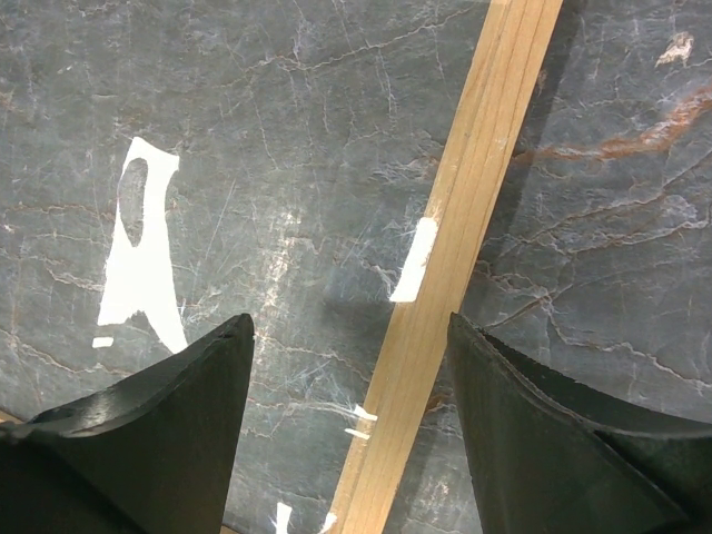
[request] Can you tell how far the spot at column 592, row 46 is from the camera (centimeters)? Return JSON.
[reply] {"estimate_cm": 14.9}
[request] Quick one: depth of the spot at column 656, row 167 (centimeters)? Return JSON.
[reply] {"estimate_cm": 14.7}
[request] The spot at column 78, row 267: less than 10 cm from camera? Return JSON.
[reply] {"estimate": false}
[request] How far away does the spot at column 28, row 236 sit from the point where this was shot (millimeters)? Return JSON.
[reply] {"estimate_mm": 216}
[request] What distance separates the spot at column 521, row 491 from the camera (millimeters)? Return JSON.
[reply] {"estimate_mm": 85}
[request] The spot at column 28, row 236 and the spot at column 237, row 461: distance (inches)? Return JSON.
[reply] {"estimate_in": 5.5}
